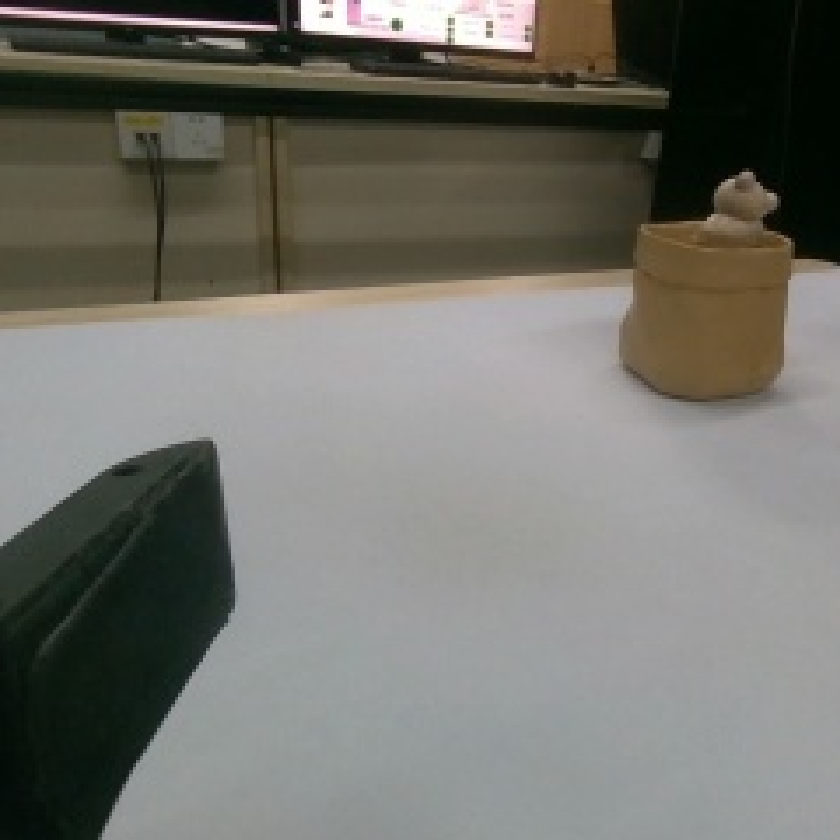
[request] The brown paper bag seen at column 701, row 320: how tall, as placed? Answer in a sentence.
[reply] Its top is 3.0 in up.
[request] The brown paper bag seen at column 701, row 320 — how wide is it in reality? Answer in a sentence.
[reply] I'd say 3.0 in.
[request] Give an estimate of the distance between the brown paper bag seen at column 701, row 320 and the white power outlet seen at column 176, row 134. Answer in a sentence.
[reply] It comes to 48.7 in.
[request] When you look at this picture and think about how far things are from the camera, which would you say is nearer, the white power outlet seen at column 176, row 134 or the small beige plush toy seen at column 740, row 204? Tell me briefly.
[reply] The small beige plush toy.
